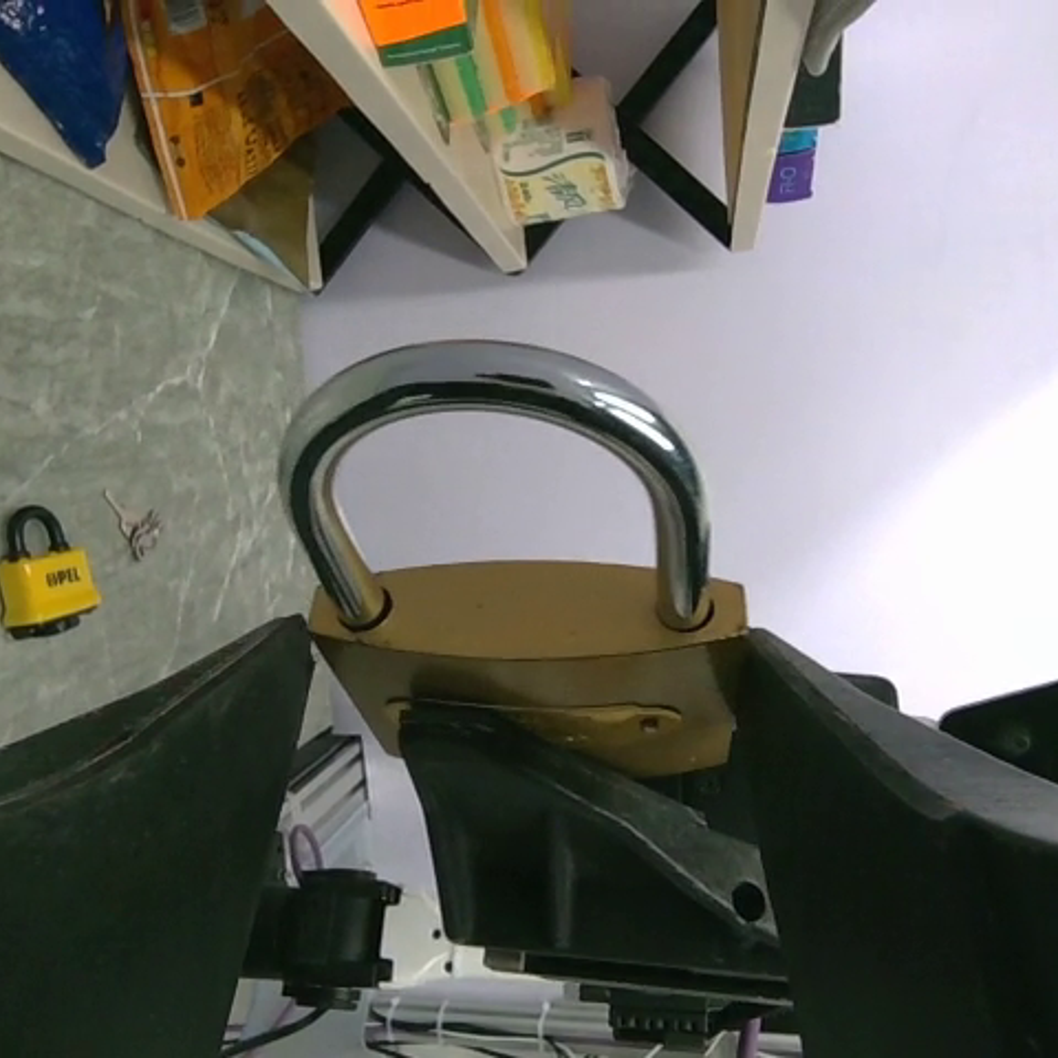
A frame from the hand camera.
- d(the shackle at 435,375, the padlock at 611,660) (inches): 2.0
- the padlock at 611,660 physical width (inches): 2.1
